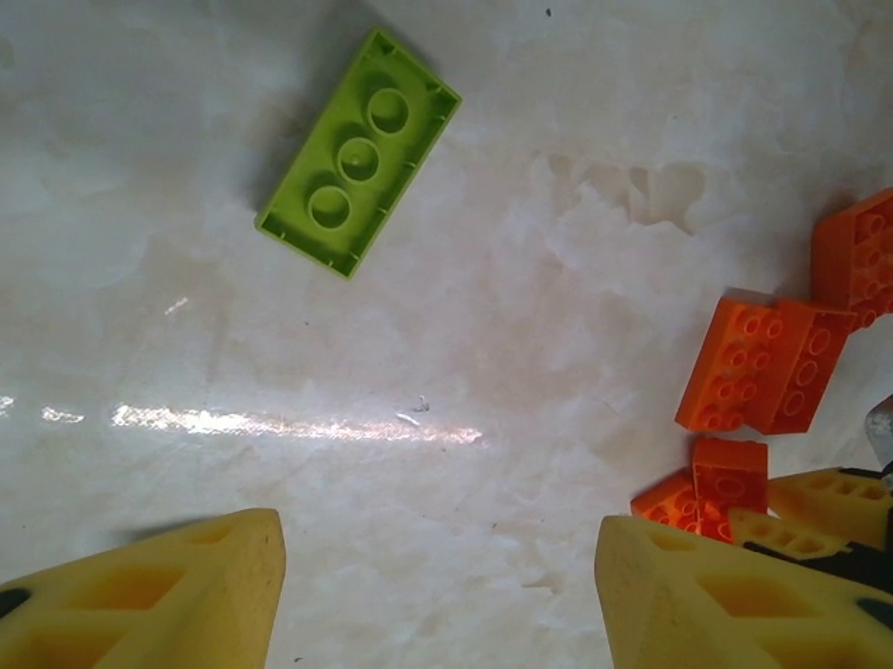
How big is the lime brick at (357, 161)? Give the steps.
Real size ≈ 6.3 cm
Edges: (303, 251), (418, 62)
Size in pixels = √((418 − 303)² + (251 − 62)²) = 221 px
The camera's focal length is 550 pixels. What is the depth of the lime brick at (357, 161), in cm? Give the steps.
Depth = focal length × real size ÷ size in pixels = 550 × 6.3 ÷ 221 = 15.7 cm
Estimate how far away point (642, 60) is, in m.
0.19
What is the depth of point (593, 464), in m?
0.26
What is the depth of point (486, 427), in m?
0.22
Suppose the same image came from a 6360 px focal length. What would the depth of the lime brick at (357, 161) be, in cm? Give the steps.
Depth = focal length × real size ÷ size in pixels = 6360 × 6.3 ÷ 221 = 181.3 cm
